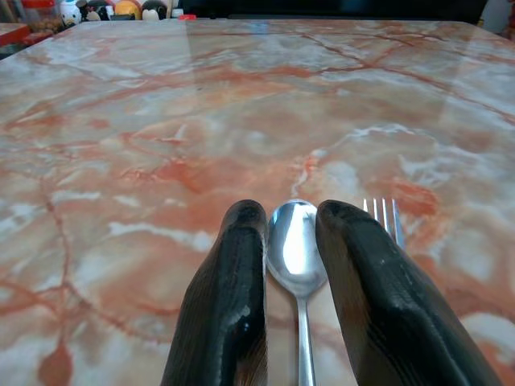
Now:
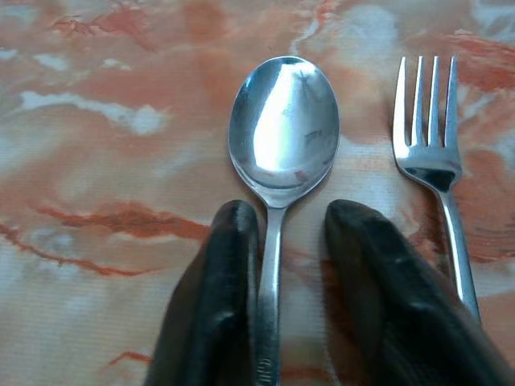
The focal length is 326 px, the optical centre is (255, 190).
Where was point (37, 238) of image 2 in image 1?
[139, 326]
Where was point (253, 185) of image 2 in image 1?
[285, 283]
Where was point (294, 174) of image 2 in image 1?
[310, 274]
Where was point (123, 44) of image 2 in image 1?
[176, 188]
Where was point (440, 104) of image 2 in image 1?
[391, 225]
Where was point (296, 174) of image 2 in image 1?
[311, 274]
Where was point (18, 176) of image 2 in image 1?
[117, 282]
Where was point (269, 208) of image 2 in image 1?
[297, 297]
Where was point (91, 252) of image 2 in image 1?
hidden
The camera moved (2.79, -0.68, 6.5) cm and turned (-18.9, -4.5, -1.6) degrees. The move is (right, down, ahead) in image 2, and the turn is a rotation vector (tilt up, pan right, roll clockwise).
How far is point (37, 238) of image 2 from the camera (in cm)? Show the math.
Match in image 1: (139, 326)
Lens distortion: small
With the camera's turn undone = (139, 326) rotated by (18.9, 4.5, 1.6) degrees = (173, 207)
Disparity in x = 173 - 37 = 136 px
Pixels from centre = 173 - 255 = -82 px
Depth = (focal length * move right - pixels from centre * move ahead) / disparity = (326 * 2.79 - (-82) * 6.5) / 136 = (909.54 - (-533)) / 136 = 1442.54 / 136 = 10.6 cm
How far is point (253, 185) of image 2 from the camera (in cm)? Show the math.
Match in image 1: (285, 283)
Lens distortion: small
With the camera's turn undone = (285, 283) rotated by (18.9, 4.5, 1.6) degrees = (309, 174)
Disparity in x = 309 - 253 = 56 px
Pixels from centre = 309 - 255 = 54 px
Depth = (focal length * move right - pixels from centre * move ahead) / disparity = (326 * 2.79 - 54 * 6.5) / 56 = (909.54 - 351) / 56 = 558.54 / 56 = 10.0 cm
